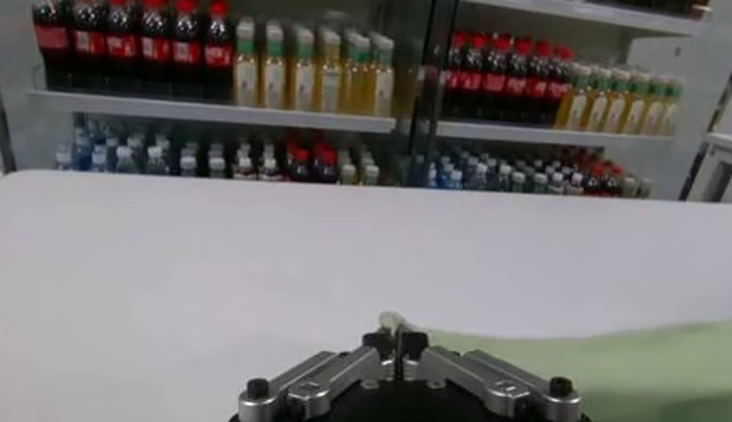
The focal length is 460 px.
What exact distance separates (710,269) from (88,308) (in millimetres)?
587

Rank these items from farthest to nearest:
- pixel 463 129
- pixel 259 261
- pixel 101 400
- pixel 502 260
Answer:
1. pixel 463 129
2. pixel 502 260
3. pixel 259 261
4. pixel 101 400

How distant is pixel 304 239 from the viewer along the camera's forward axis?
0.428 meters

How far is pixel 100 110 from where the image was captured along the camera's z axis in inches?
43.14

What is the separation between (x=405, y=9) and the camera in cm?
123.0

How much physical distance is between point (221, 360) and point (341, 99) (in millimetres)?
1051

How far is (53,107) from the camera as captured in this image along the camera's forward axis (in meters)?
1.084

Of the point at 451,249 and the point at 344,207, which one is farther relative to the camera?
the point at 344,207

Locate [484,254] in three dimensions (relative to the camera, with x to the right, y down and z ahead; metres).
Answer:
(0.117, 0.043, 0.449)

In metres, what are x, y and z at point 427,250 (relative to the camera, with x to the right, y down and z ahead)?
(0.060, 0.038, 0.442)

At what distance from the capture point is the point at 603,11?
1.290 m

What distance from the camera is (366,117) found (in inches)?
49.64

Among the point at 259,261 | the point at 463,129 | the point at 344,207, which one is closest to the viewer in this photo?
the point at 259,261

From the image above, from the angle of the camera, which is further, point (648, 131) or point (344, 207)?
point (648, 131)

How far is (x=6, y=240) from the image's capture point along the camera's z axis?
361 millimetres

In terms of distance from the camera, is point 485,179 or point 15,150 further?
point 485,179

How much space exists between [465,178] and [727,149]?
75.0 centimetres

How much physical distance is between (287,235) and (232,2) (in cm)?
115.4

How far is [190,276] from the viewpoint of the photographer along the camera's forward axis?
35.1 cm

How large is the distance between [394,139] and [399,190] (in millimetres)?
738

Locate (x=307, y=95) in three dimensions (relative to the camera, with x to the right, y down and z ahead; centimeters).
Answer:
(-15.5, -30.3, 121.4)

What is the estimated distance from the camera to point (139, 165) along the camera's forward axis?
1.185 m

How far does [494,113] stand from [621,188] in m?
0.558
